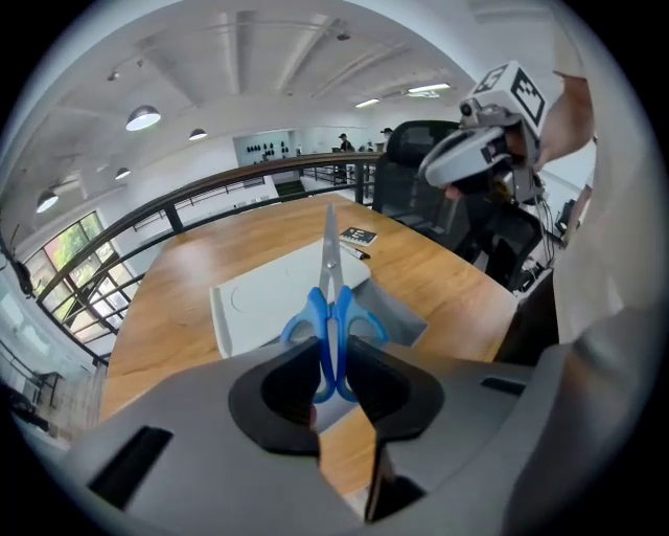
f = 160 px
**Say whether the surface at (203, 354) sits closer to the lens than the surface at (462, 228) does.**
yes

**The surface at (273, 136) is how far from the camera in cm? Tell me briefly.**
Roughly 495.2cm.

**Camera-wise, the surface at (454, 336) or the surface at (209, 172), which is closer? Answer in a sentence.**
The nearer one is the surface at (454, 336).

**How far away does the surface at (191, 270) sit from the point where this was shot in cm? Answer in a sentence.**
I'd estimate 40.9cm.

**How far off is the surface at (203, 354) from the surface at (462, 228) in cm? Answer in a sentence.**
The distance is about 81.7cm.

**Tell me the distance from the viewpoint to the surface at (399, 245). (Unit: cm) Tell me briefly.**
Roughly 45.1cm.

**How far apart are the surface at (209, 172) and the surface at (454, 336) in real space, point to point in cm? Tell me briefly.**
Approximately 704.0cm.

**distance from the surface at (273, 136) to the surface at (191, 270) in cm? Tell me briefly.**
roughly 698.6cm

